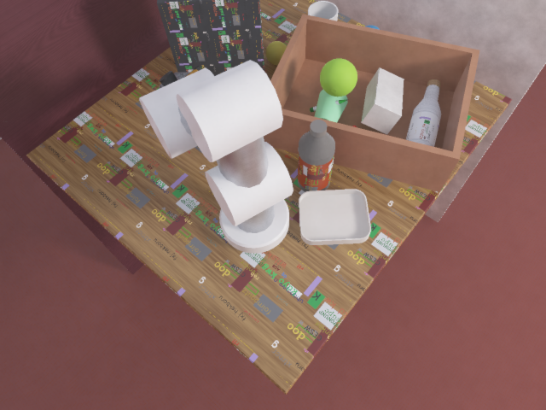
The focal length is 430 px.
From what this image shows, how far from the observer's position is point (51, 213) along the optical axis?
1937mm

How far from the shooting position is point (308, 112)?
100.7 centimetres

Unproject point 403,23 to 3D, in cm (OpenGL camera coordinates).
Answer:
(38.4, 53.4, -126.1)

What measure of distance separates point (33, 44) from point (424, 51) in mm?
848

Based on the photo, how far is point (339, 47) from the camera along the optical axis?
1.025 m

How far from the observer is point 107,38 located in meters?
1.039

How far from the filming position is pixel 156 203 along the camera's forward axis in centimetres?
90.6

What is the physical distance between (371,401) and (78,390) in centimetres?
106.5

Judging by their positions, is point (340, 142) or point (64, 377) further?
point (64, 377)

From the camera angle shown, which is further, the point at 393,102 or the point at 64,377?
the point at 64,377

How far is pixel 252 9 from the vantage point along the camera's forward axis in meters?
0.822

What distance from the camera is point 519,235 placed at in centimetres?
180.3

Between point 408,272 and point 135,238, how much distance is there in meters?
1.224

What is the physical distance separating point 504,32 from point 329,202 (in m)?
0.661

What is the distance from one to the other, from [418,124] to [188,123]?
52.0 cm

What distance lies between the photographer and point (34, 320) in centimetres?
170.4

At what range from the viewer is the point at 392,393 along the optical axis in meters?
1.530

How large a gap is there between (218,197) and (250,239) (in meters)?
0.126

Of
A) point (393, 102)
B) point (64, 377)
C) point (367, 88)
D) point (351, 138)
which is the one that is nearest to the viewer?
point (351, 138)

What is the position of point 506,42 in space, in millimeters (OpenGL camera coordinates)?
(596, 415, -1093)

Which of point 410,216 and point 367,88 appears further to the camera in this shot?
point 367,88

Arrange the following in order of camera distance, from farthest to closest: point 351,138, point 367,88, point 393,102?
point 367,88, point 393,102, point 351,138

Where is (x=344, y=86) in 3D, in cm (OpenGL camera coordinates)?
(14.7, 24.4, -88.5)
